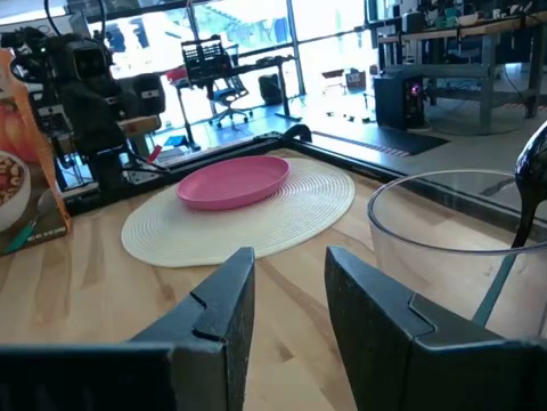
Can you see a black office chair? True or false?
true
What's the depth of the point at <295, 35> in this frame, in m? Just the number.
4.10
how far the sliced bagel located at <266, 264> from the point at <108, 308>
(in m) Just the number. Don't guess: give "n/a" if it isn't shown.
n/a
